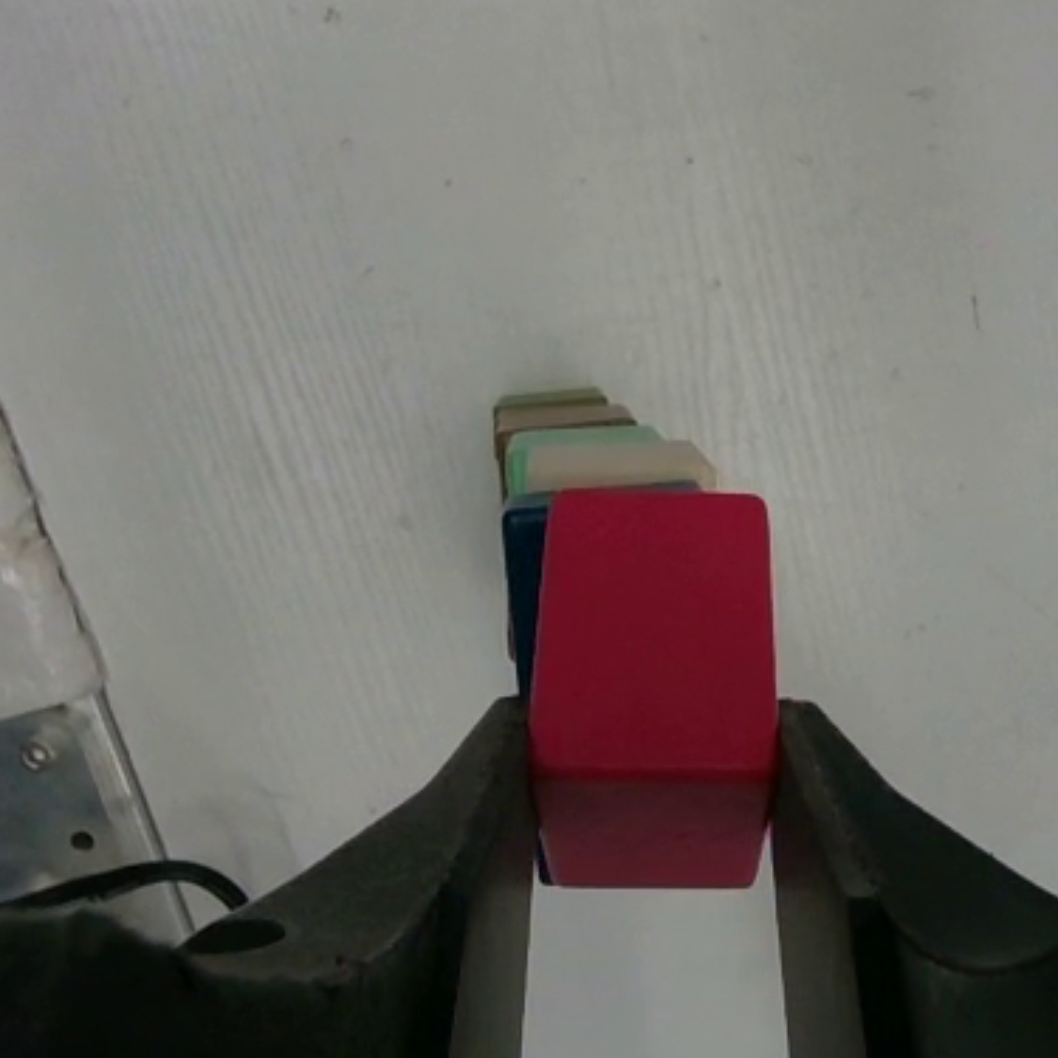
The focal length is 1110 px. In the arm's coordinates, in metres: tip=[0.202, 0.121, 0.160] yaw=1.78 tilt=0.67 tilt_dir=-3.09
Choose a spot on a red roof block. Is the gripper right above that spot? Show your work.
Red roof block: at (655, 678)
Spot straight below the gripper: (664, 695)
Error right in the picture ≈ -0.002 m
Error up in the picture ≈ 0.006 m
Picture right, in the arm's axes = (cos(yaw), sin(yaw)) = (cos(1.78), sin(1.78)) = (-0.208, 0.978)
Picture up, in the arm's axes = (-sin(yaw), cos(yaw)) = (-0.978, -0.208)
Move = error right * picture right + error up * picture up = -0.002 * (-0.208, 0.978) + 0.006 * (-0.978, -0.208) = (-0.005, -0.003) m
New position = tip + move = (0.202, 0.121) + (-0.005, -0.003) = (0.197, 0.118) m
Distance to move = sqrt((-0.005)^2 + (-0.003)^2) = 0.006 m
Lined up (within 0.02 m)? 0.006 < 0.02, so yes
